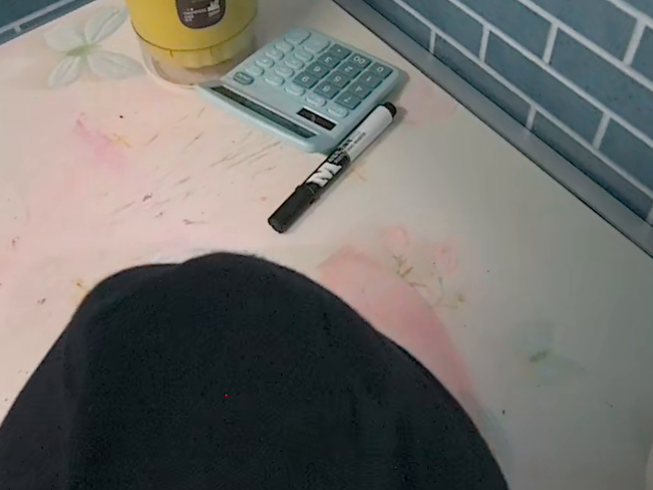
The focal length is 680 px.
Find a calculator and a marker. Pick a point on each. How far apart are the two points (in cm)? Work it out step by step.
Calculator: at (302, 87), depth ≈ 58.0 cm
Marker: at (375, 125), depth ≈ 56.4 cm
Offset across the image ≈ 6.9 cm
Depth offset = 58.0 - 56.4 = 1.6 cm
Total distance = √(offset across the image² + depth offset²) = √(6.9² + 1.6²) = 7.1 cm
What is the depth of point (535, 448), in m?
0.422
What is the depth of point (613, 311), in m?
0.478
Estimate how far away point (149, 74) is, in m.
0.628
